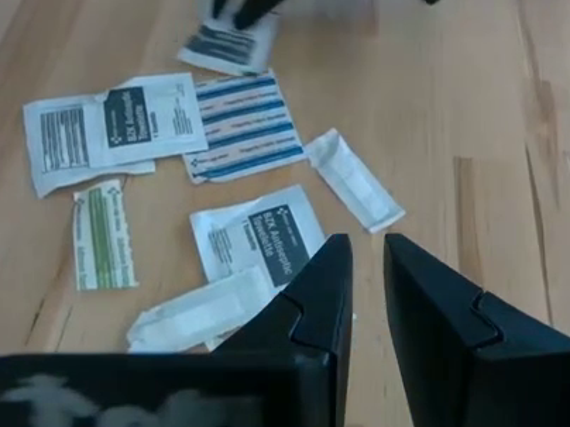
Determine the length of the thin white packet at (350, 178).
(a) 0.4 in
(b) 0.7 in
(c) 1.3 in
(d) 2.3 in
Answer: d
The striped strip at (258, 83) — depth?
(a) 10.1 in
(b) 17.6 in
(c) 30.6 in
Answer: a
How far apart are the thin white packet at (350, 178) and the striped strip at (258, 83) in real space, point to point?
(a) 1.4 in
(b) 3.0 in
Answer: b
